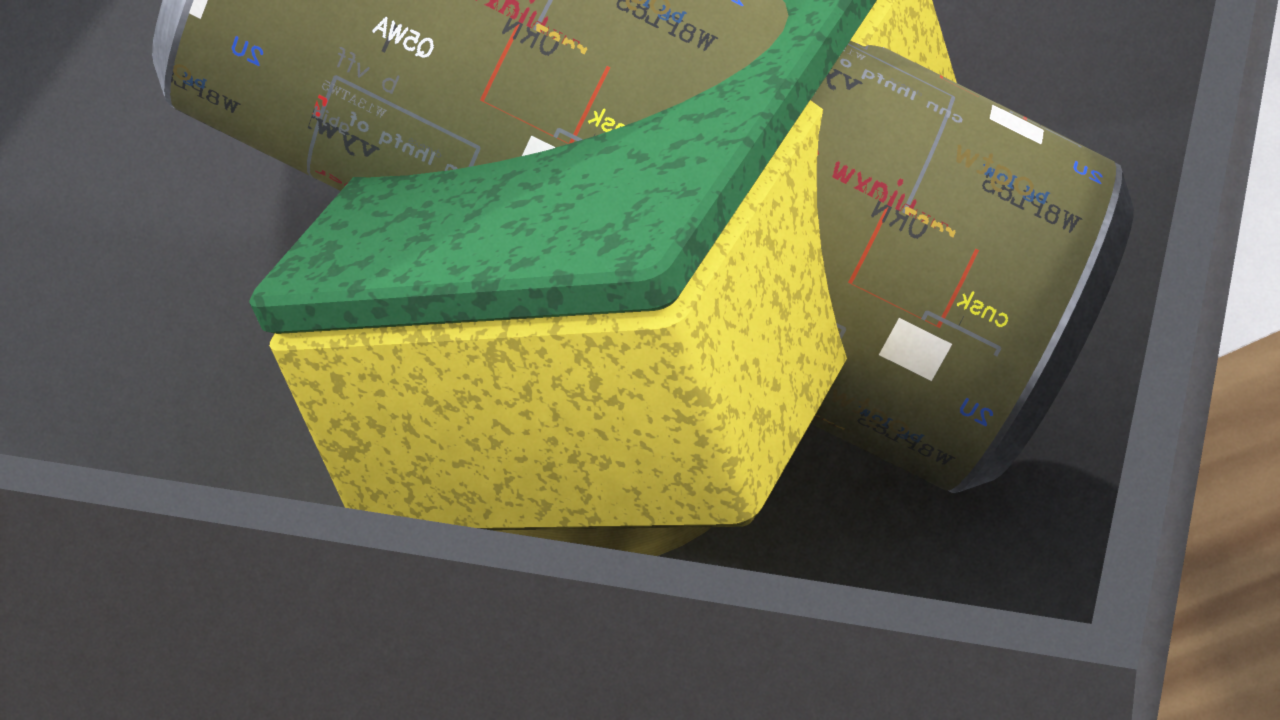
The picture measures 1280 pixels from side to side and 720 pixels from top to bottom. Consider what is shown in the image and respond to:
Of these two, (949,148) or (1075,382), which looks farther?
(1075,382)

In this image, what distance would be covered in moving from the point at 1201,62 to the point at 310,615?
9.43 inches

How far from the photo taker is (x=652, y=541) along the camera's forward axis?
15.60 inches

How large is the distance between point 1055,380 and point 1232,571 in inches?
2.03

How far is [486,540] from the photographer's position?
11.83 inches

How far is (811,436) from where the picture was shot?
417mm

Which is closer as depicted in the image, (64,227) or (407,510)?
(407,510)

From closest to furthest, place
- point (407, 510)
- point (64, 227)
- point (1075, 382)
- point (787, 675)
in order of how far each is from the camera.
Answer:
point (787, 675) → point (407, 510) → point (1075, 382) → point (64, 227)

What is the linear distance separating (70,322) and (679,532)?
11.7 cm

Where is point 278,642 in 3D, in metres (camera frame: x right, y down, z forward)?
(-0.043, 0.033, 0.316)

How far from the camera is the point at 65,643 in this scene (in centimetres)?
32.7

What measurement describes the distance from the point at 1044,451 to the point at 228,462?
0.416 feet

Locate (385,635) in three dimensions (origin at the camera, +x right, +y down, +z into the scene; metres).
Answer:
(-0.029, 0.032, 0.310)

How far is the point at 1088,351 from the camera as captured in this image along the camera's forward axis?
42.8 centimetres

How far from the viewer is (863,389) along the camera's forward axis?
369mm

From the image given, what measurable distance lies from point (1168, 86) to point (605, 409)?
183mm

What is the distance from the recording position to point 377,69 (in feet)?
1.185

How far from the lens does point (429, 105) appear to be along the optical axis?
1.187 ft

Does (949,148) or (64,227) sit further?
(64,227)

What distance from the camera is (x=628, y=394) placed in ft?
1.099

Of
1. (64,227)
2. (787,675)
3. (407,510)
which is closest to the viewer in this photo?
(787,675)

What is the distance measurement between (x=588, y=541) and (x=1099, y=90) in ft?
0.481

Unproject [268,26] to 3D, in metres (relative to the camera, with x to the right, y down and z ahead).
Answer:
(-0.050, -0.045, 0.362)
